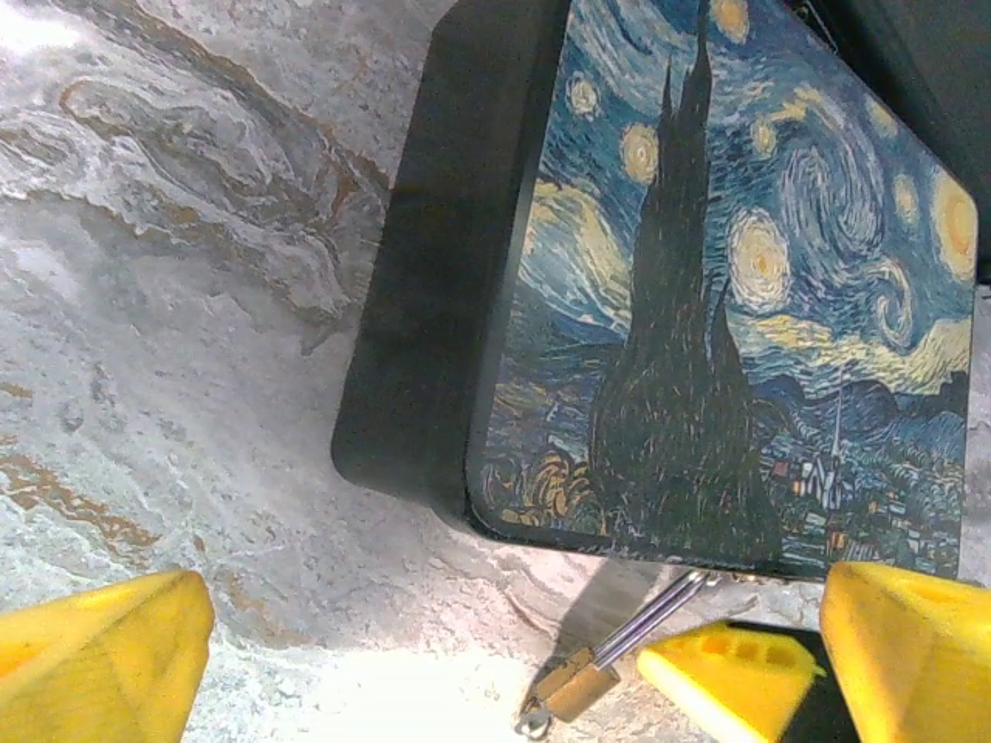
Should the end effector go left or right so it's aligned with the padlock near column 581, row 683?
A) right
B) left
A
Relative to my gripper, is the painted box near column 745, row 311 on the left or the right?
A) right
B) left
A
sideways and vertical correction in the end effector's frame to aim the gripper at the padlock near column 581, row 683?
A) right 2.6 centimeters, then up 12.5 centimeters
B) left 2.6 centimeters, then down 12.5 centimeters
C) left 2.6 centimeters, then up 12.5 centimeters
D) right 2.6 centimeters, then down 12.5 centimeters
D
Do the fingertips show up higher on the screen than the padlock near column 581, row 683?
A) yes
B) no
A
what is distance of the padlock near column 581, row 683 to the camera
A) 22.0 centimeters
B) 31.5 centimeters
A
